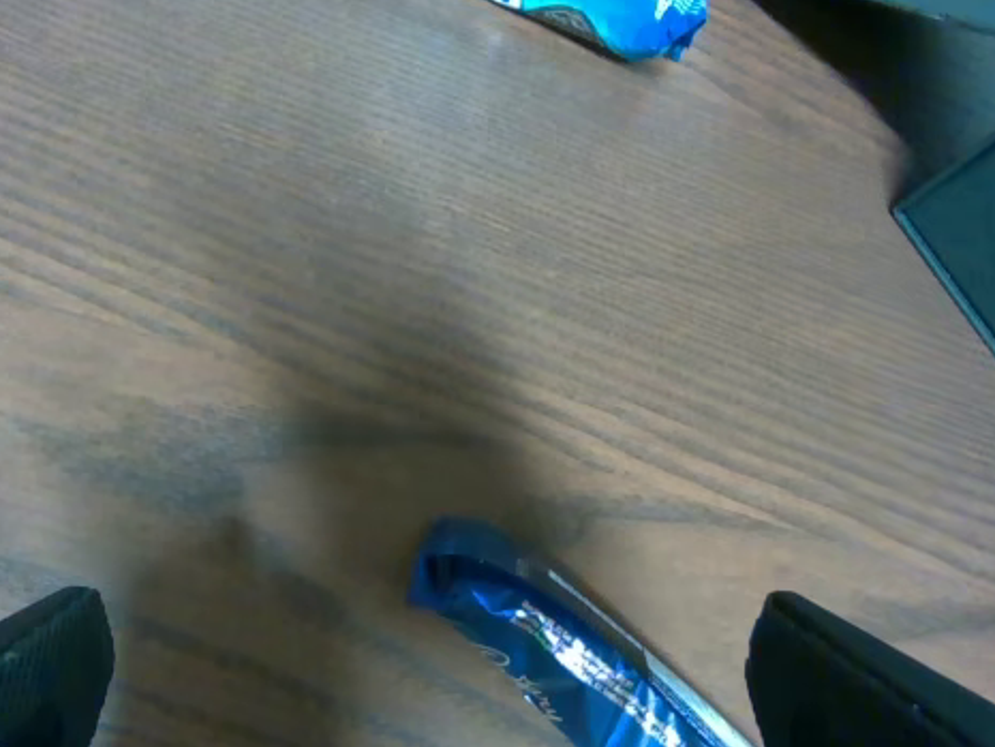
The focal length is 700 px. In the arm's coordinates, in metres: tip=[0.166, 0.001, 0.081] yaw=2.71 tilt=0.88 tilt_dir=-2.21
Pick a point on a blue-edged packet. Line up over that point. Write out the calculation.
Blue-edged packet: pixel (636, 720)
Going straight down, the gripper lands at: (330, 647)
Offset right in the image ≈ 0.074 m
Offset up in the image ≈ -0.017 m
Image right, in the arm's axes = (cos(yaw), sin(yaw)) = (cos(2.71), sin(2.71)) = (-0.908, 0.418)
Image up, in the arm's axes = (-sin(yaw), cos(yaw)) = (-0.418, -0.908)
Move = offset right × image right + offset up × image up = 0.074 × (-0.908, 0.418) + (-0.017) × (-0.418, -0.908) = (-0.060, 0.046) m
New position = tip + move = (0.166, 0.001) + (-0.060, 0.046) = (0.106, 0.047) m
Distance to move = √((-0.060)² + 0.046²) = 0.076 m
Lined up to begin with (within 0.02 m)? 0.076 ≥ 0.02, so no
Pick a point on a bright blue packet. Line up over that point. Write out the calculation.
Bright blue packet: pixel (636, 24)
Going straight down, the gripper lands at: (330, 647)
Offset right in the image ≈ 0.104 m
Offset up in the image ≈ 0.229 m
Image right, in the arm's axes = (cos(yaw), sin(yaw)) = (cos(2.71), sin(2.71)) = (-0.908, 0.418)
Image up, in the arm's axes = (-sin(yaw), cos(yaw)) = (-0.418, -0.908)
Move = offset right × image right + offset up × image up = 0.104 × (-0.908, 0.418) + 0.229 × (-0.418, -0.908) = (-0.190, -0.164) m
New position = tip + move = (0.166, 0.001) + (-0.190, -0.164) = (-0.024, -0.163) m
Distance to move = √((-0.190)² + (-0.164)²) = 0.251 m
Lined up to begin with (within 0.02 m)? 0.251 ≥ 0.02, so no
